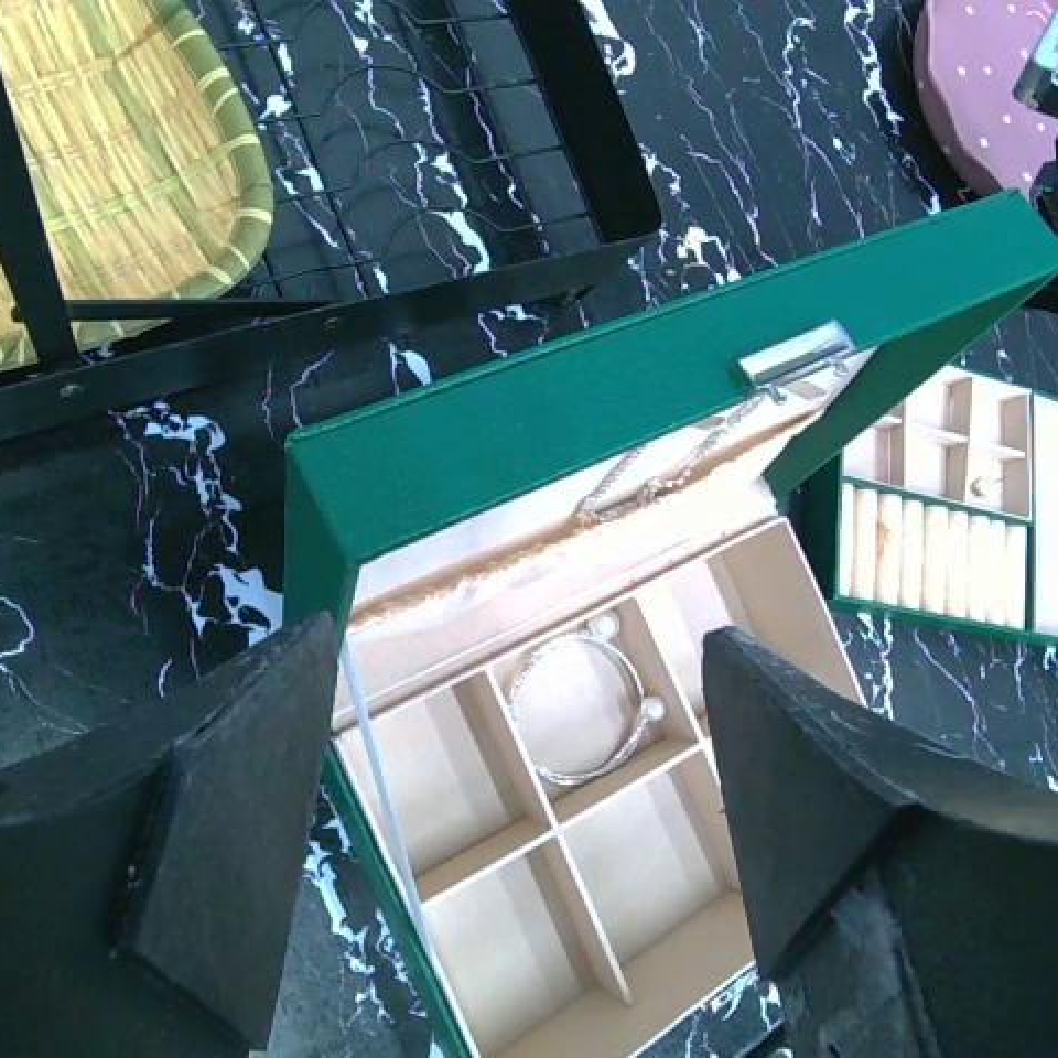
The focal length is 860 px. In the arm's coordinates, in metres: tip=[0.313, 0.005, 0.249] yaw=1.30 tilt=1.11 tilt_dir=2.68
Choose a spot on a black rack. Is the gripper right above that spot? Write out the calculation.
Black rack: pixel (455, 159)
Going straight down, the gripper lands at: (327, 686)
Offset right in the picture ≈ 0.044 m
Offset up in the picture ≈ 0.259 m
Picture right, in the arm's axes = (cos(yaw), sin(yaw)) = (cos(1.30), sin(1.30)) = (0.267, 0.964)
Picture up, in the arm's axes = (-sin(yaw), cos(yaw)) = (-0.964, 0.267)
Move = offset right × picture right + offset up × picture up = 0.044 × (0.267, 0.964) + 0.259 × (-0.964, 0.267) = (-0.238, 0.112) m
New position = tip + move = (0.313, 0.005) + (-0.238, 0.112) = (0.075, 0.117) m
Distance to move = √((-0.238)² + 0.112²) = 0.263 m
Lined up (within 0.02 m)? 0.263 ≥ 0.02, so no
